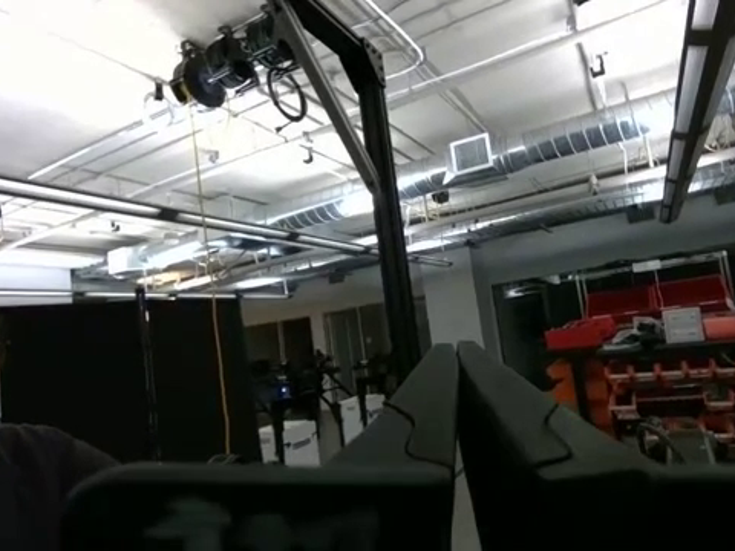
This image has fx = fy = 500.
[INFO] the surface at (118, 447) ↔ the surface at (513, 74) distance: 3.1 metres
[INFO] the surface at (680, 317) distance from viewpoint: 2.1 metres
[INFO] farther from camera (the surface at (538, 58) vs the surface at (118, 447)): the surface at (538, 58)
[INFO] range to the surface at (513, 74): 3.2 metres
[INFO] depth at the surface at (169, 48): 2.8 metres
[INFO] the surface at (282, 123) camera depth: 3.6 metres
